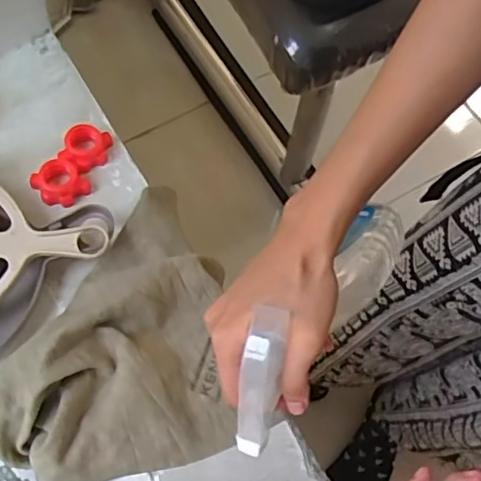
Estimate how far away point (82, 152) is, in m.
0.522
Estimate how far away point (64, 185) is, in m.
0.510
